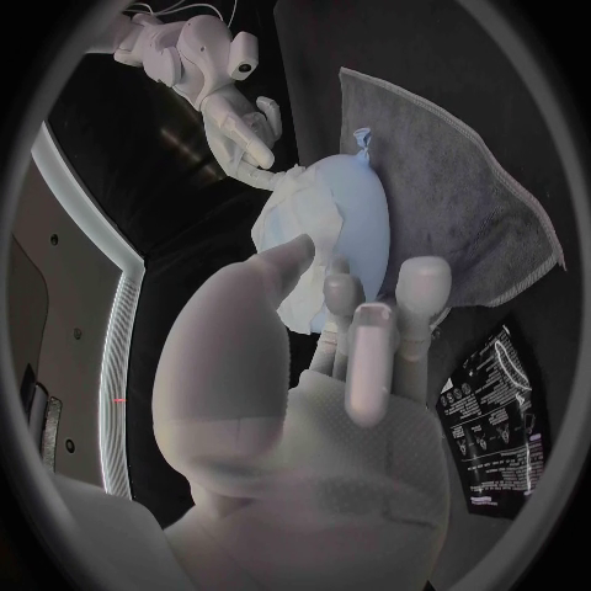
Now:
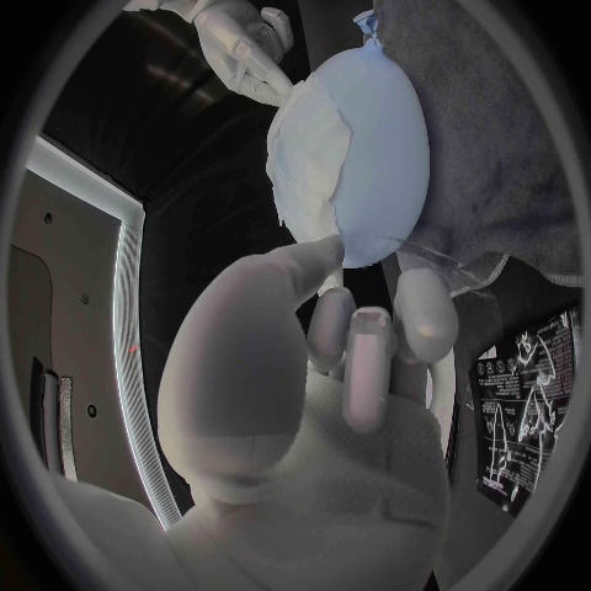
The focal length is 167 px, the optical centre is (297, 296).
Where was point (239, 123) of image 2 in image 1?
[237, 203]
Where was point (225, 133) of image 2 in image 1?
[225, 210]
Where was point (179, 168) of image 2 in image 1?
[180, 234]
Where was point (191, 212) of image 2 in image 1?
[188, 279]
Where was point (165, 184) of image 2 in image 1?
[166, 246]
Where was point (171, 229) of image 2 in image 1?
[168, 291]
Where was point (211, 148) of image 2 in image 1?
[210, 222]
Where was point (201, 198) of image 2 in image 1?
[198, 268]
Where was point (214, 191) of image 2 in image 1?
[211, 263]
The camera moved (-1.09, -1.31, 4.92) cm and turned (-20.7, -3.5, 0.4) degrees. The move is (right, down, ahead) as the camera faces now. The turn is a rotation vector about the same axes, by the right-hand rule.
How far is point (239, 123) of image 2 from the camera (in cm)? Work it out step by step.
Same point in image 1: (237, 203)
Lens distortion: too large to triangulate
Depth ~ 77.5 cm
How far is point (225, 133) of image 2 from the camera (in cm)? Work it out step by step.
Same point in image 1: (225, 210)
Lens distortion: too large to triangulate
Depth ~ 78.9 cm
